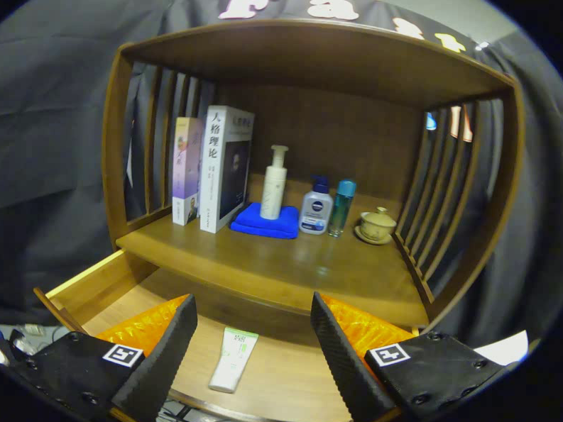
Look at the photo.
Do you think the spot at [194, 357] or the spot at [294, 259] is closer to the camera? Comparing the spot at [194, 357] with the spot at [294, 259], the nearer to the camera is the spot at [194, 357].
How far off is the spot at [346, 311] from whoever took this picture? The spot at [346, 311] has a depth from the camera of 12.1 centimetres.
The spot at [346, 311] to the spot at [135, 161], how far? The spot at [135, 161] lies at a distance from the spot at [346, 311] of about 100.3 centimetres.
